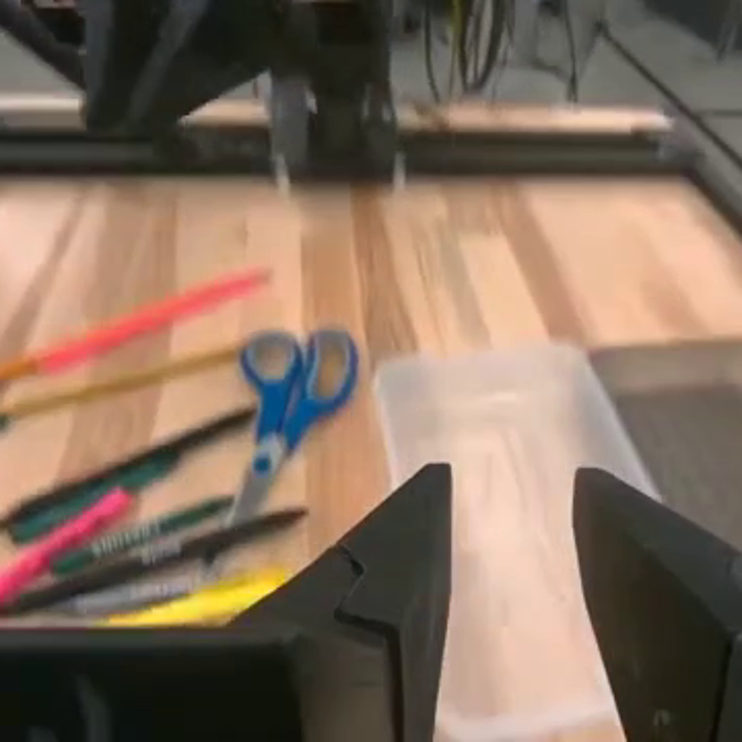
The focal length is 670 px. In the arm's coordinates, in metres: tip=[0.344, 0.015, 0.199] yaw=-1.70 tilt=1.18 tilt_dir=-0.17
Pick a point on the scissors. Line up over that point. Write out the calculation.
Scissors: pixel (299, 374)
Where the gripper would land: below the image
Offset right in the image ≈ -0.086 m
Offset up in the image ≈ 0.251 m
Image right, in the arm's axes = (cos(yaw), sin(yaw)) = (cos(-1.70), sin(-1.70)) = (-0.129, -0.992)
Image up, in the arm's axes = (-sin(yaw), cos(yaw)) = (0.992, -0.129)
Move = offset right × image right + offset up × image up = -0.086 × (-0.129, -0.992) + 0.251 × (0.992, -0.129) = (0.260, 0.053) m
Target = tip + move = (0.344, 0.015) + (0.260, 0.053) = (0.604, 0.068) m
Distance to move = √(0.260² + 0.053²) = 0.265 m
Lined up before the move (within 0.02 m)? 0.265 ≥ 0.02, so no
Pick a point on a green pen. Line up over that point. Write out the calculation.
Green pen: pixel (149, 532)
Where the gripper would land: below the image
Offset right in the image ≈ -0.142 m
Offset up in the image ≈ 0.128 m
Image right, in the arm's axes = (cos(yaw), sin(yaw)) = (cos(-1.70), sin(-1.70)) = (-0.129, -0.992)
Image up, in the arm's axes = (-sin(yaw), cos(yaw)) = (0.992, -0.129)
Move = offset right × image right + offset up × image up = -0.142 × (-0.129, -0.992) + 0.128 × (0.992, -0.129) = (0.145, 0.124) m
Target = tip + move = (0.344, 0.015) + (0.145, 0.124) = (0.489, 0.139) m
Distance to move = √(0.145² + 0.124²) = 0.191 m
Lined up before the move (within 0.02 m)? 0.191 ≥ 0.02, so no
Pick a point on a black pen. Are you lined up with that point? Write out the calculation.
Black pen: pixel (205, 547)
Where the gripper would land: below the image
Offset right in the image ≈ -0.111 m
Offset up in the image ≈ 0.121 m
Image right, in the arm's axes = (cos(yaw), sin(yaw)) = (cos(-1.70), sin(-1.70)) = (-0.129, -0.992)
Image up, in the arm's axes = (-sin(yaw), cos(yaw)) = (0.992, -0.129)
Move = offset right × image right + offset up × image up = -0.111 × (-0.129, -0.992) + 0.121 × (0.992, -0.129) = (0.134, 0.095) m
Target = tip + move = (0.344, 0.015) + (0.134, 0.095) = (0.478, 0.110) m
Distance to move = √(0.134² + 0.095²) = 0.164 m
Lined up (within 0.02 m)? 0.164 ≥ 0.02, so no
